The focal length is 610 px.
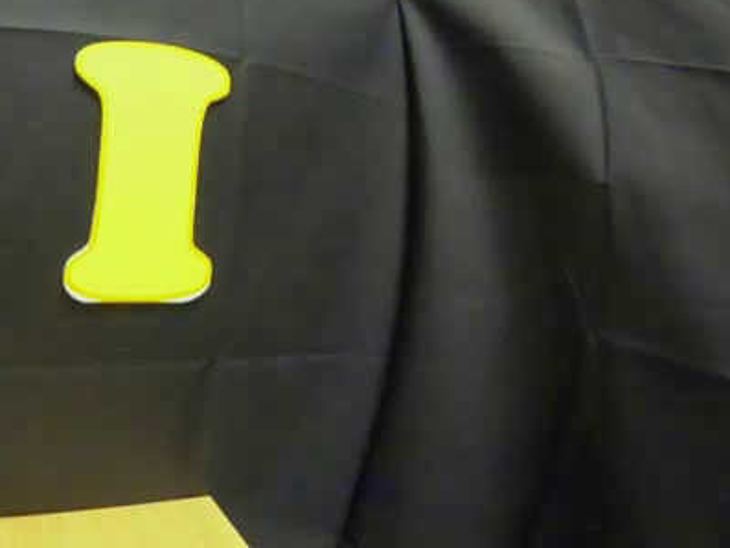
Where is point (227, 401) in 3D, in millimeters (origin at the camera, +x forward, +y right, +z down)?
(679, -164, 174)

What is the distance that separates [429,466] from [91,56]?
2.300ft

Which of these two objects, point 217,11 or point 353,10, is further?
point 353,10

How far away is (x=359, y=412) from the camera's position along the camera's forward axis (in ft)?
2.692

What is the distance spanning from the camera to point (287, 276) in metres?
0.706

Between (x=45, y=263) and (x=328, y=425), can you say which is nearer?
(x=45, y=263)

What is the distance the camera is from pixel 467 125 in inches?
32.32

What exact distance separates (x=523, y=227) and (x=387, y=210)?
18.9 cm

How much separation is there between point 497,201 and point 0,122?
2.001 feet

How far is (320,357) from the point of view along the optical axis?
762mm

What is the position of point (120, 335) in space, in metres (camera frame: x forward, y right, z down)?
(0.568, -0.253, 0.071)

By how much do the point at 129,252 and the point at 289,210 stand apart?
210 millimetres

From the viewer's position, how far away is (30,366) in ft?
1.667

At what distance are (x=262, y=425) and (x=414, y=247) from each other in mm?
350

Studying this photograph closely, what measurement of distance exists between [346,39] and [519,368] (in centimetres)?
51.6

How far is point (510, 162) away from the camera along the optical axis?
2.598ft

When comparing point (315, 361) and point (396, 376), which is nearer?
point (315, 361)

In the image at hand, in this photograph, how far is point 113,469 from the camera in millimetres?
602

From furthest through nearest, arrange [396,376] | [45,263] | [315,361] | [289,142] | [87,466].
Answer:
1. [396,376]
2. [315,361]
3. [289,142]
4. [87,466]
5. [45,263]

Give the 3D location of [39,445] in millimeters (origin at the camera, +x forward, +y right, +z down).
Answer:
(535, -345, 211)

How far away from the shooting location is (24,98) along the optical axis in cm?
46.9

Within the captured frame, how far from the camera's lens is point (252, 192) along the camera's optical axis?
659mm

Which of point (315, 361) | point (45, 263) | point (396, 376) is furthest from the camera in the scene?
point (396, 376)
